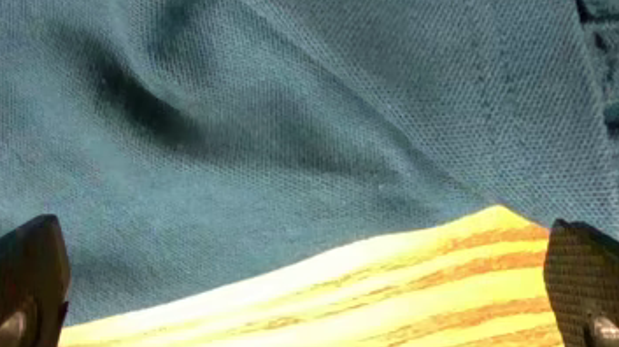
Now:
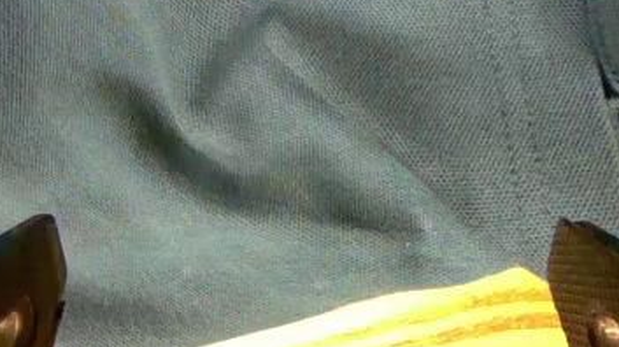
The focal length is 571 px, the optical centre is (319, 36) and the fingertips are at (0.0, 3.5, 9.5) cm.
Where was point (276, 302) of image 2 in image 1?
[249, 252]
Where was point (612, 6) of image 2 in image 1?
out of view
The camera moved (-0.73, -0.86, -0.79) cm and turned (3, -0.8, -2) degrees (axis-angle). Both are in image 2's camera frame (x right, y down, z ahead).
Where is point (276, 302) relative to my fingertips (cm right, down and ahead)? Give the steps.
Match in image 1: (249, 252)
Lens distortion: small
Without the rotation = (249, 252) rotated by (-3, 0.8, 2) degrees = (247, 284)
Shift in x = 247 − 276 = -29 px
Pixels from centre = 247 − 319 = -72 px
Depth = (focal length × move right − pixels from centre × move ahead) ÷ shift = (571 × (-0.73) − (-72) × (-0.79)) ÷ (-29) = (-416.83 − 56.88) ÷ (-29) = -473.71 ÷ (-29) = 16.3 cm
Right of the camera = (x − centre x) × depth ÷ focal length = (276 − 319) × 16.3 ÷ 571 = -1.2 cm
Down from the camera = (y − centre y) × depth ÷ focal length = (302 − 36) × 16.3 ÷ 571 = 7.6 cm
Offset = (right, down, depth) − fingertips = (-1.2, 7.6, 16.3) − (0.0, 3.5, 9.5) = (-1.2, 4.1, 6.8) cm
Between the fingers? no
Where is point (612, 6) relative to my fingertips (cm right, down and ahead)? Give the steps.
Match in image 1: out of view, so can't triangulate
Depth ≈ 11.6 cm
Right of the camera = (x − centre x) × depth ÷ focal length = (612 − 319) × 11.6 ÷ 571 = 6.0 cm
Down from the camera = (y − centre y) × depth ÷ focal length = (6 − 36) × 11.6 ÷ 571 = -0.6 cm
Offset = (right, down, depth) − fingertips = (6.0, -0.6, 11.6) − (0.0, 3.5, 9.5) = (6.0, -4.1, 2.1) cm
Between the fingers? no
